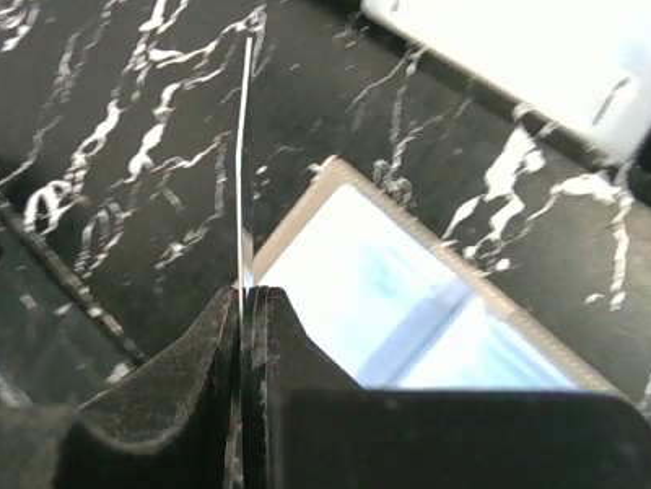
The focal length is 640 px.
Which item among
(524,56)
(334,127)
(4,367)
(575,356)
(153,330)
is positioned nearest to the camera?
(524,56)

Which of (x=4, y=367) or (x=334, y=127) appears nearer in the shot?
(x=334, y=127)

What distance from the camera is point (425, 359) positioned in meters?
0.261

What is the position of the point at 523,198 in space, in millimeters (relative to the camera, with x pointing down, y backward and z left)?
(-19, -262, -79)

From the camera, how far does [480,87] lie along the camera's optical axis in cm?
27.4

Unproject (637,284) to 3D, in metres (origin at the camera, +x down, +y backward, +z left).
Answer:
(0.015, -0.244, -0.114)

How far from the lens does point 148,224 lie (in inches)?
12.99

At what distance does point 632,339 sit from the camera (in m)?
0.242

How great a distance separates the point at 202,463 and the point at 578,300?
19.9 cm

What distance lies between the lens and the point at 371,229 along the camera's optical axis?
27.4 centimetres

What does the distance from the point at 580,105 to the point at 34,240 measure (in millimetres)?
292

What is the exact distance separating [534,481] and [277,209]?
0.274 m

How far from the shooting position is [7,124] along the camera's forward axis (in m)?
0.379

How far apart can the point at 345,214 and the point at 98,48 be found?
7.49 inches

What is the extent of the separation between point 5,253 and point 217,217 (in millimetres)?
148

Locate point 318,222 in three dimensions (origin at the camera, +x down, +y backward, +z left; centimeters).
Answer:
(-1.0, -28.2, 0.4)

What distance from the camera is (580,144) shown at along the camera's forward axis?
0.257 metres

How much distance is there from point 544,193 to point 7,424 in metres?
0.251

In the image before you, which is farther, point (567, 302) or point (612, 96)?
point (567, 302)

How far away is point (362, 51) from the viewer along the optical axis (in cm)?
29.6

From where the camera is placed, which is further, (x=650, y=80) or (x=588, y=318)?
(x=588, y=318)

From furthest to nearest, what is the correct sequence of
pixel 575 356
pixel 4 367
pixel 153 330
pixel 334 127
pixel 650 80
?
pixel 4 367 → pixel 153 330 → pixel 334 127 → pixel 575 356 → pixel 650 80

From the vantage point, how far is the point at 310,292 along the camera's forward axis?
28.0cm
